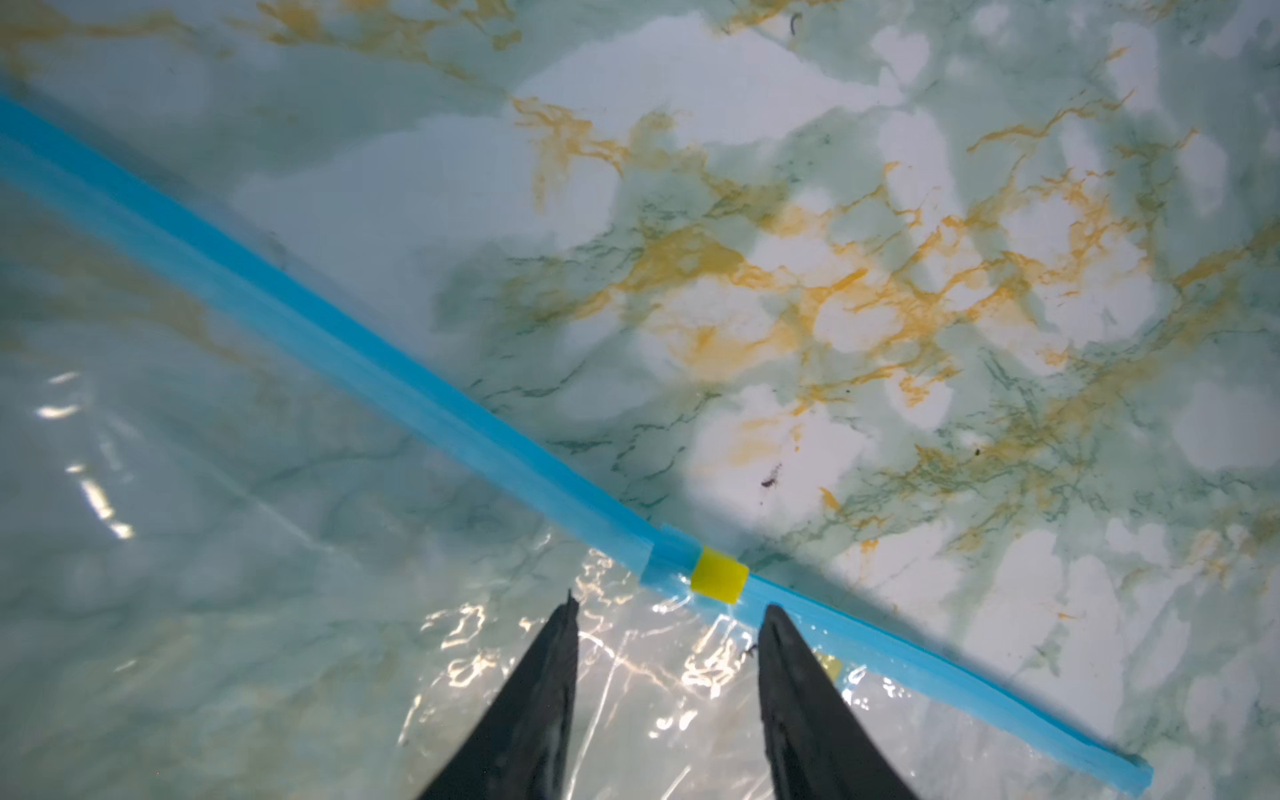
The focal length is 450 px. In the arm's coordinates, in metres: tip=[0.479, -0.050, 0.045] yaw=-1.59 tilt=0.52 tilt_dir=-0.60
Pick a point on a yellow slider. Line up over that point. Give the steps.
Yellow slider: at (719, 575)
Going straight down, the gripper lands at: (629, 567)
Gap right in the image ≈ 0.023 m
Gap up in the image ≈ -0.003 m
Image right, in the arm's axes = (cos(yaw), sin(yaw)) = (cos(-1.59), sin(-1.59)) = (-0.019, -1.000)
Image up, in the arm's axes = (-sin(yaw), cos(yaw)) = (1.000, -0.019)
Move = gap right × image right + gap up × image up = 0.023 × (-0.019, -1.000) + (-0.003) × (1.000, -0.019) = (-0.003, -0.023) m
New position = tip + move = (0.479, -0.050) + (-0.003, -0.023) = (0.476, -0.073) m
Distance to move = √((-0.003)² + (-0.023)²) = 0.023 m
Lined up to begin with (within 0.02 m)? 0.023 ≥ 0.02, so no
